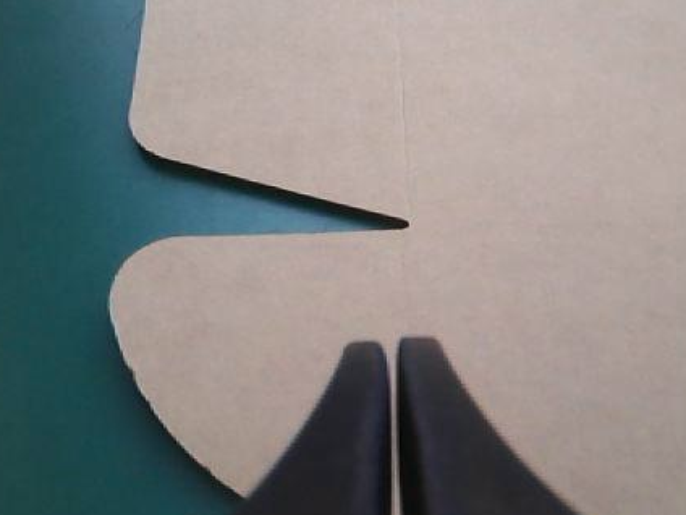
Need the closer of point <463, 407> and point <246, 151> to the camera.
point <463, 407>
Need the closer of point <355, 63> and point <672, 426> to the camera.
point <672, 426>
Need the closer of point <562, 496> and point <525, 157> to the camera.
point <562, 496>
In three-dimensional space, how far apart are point <562, 496> and point <525, 157>, in cm? No need to be exact. Number only.
11
What's the distance to point <164, 285> from the camera position, in cm? No need to be exact. Number only.
27
